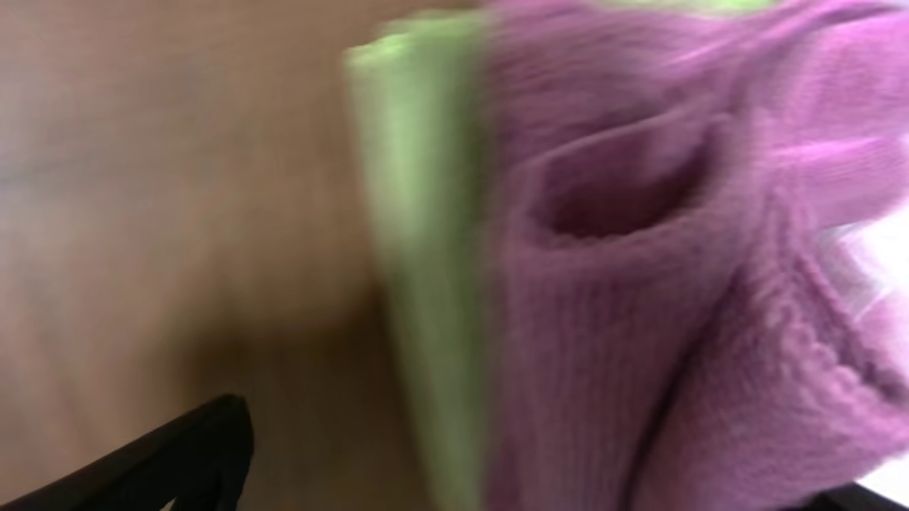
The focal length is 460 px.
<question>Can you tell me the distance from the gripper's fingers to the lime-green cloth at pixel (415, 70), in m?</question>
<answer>around 0.081 m</answer>
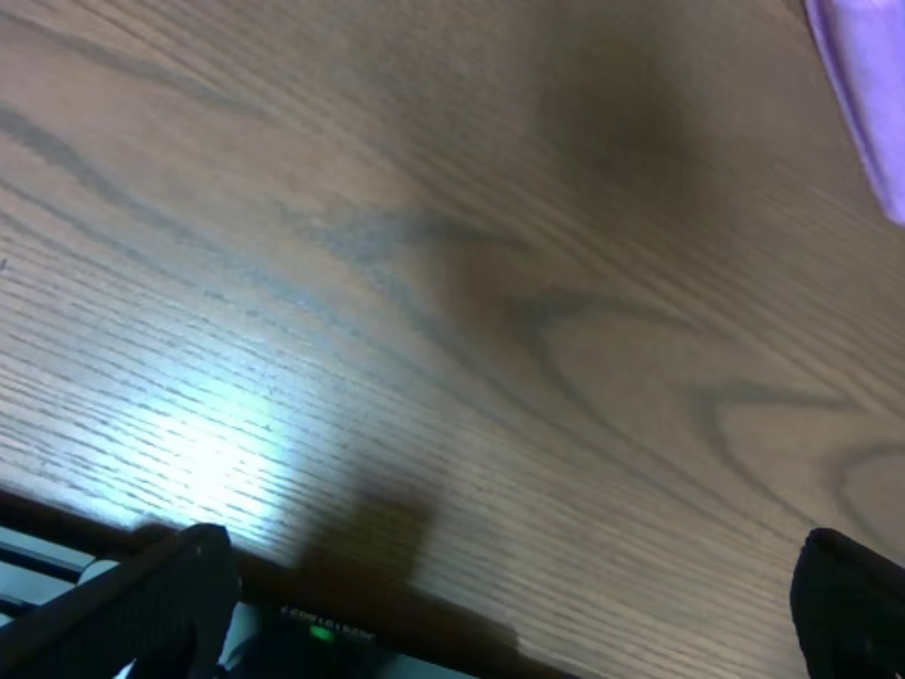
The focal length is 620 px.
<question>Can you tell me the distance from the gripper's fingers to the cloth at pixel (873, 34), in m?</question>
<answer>around 0.392 m</answer>
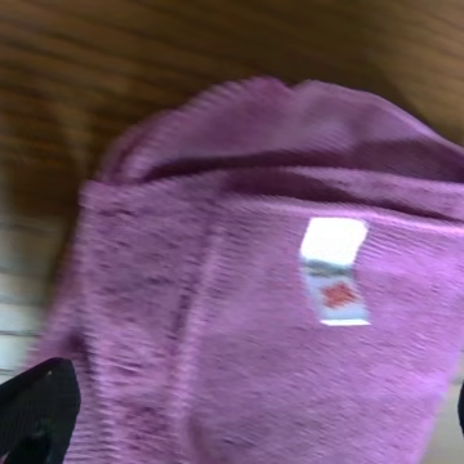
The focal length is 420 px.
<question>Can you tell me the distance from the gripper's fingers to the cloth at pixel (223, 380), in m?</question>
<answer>around 0.050 m</answer>
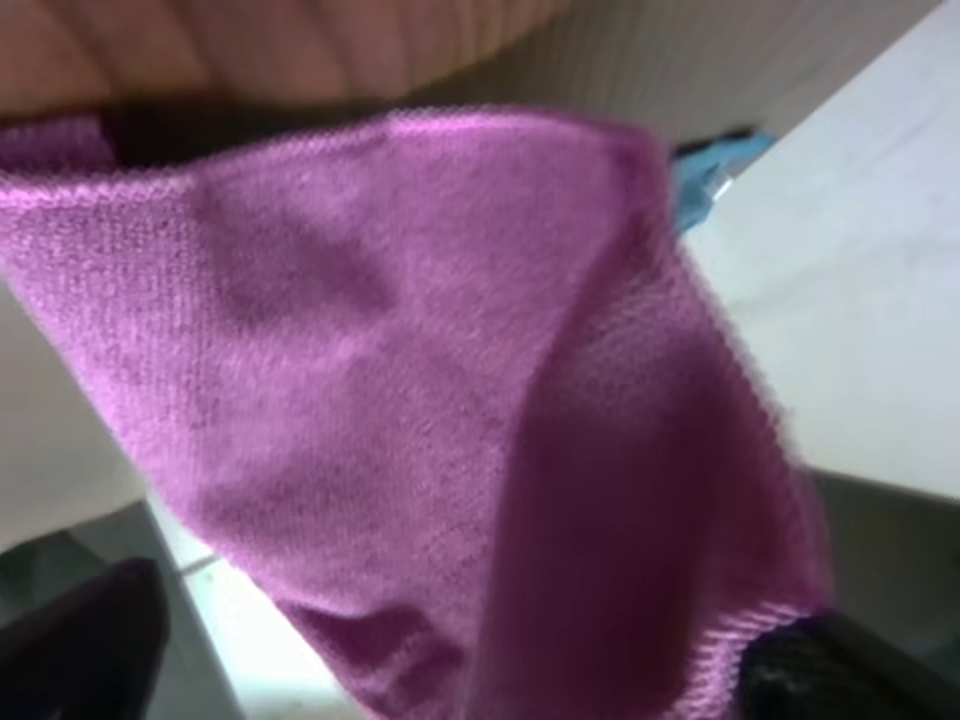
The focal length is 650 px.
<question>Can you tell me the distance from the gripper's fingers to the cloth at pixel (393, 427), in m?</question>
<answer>around 0.086 m</answer>
